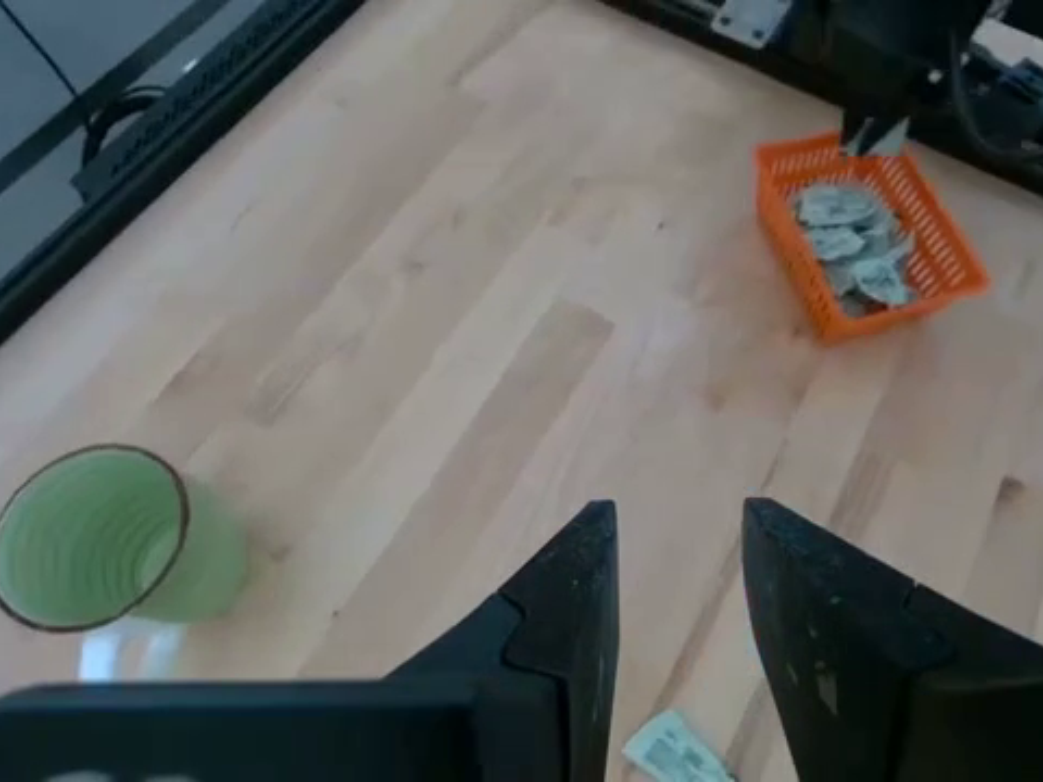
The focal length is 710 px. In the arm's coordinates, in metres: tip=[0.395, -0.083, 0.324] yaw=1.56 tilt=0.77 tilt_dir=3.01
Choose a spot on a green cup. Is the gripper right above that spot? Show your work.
Green cup: at (118, 544)
Going straight down, the gripper lands at: (564, 659)
Offset right in the image ≈ -0.251 m
Offset up in the image ≈ 0.057 m
Image right, in the arm's axes = (cos(yaw), sin(yaw)) = (cos(1.56), sin(1.56)) = (0.011, 1.000)
Image up, in the arm's axes = (-sin(yaw), cos(yaw)) = (-1.000, 0.011)
Move = offset right * image right + offset up * image up = -0.251 * (0.011, 1.000) + 0.057 * (-1.000, 0.011) = (-0.060, -0.250) m
Goal = tip + move = (0.395, -0.083) + (-0.060, -0.250) = (0.335, -0.333) m
Distance to move = sqrt((-0.060)^2 + (-0.250)^2) = 0.257 m
Lined up (within 0.02 m)? 0.257 >= 0.02, so no
